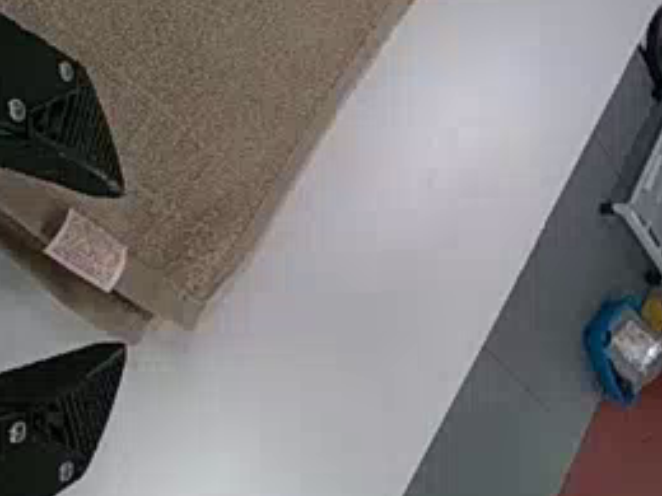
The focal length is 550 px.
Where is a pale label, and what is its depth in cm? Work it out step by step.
Location: (87, 248)
Endpoints: (58, 231), (120, 271)
Size in the image = √((120 − 58)² + (271 − 231)²) = 74 px
Real size ≈ 2.6 cm
Depth = focal length × real size / size in the image = 550 × 2.6 / 74 = 19.3 cm
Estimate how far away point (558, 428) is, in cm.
174.5
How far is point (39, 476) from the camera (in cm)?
14.5
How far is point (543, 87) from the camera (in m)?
0.36
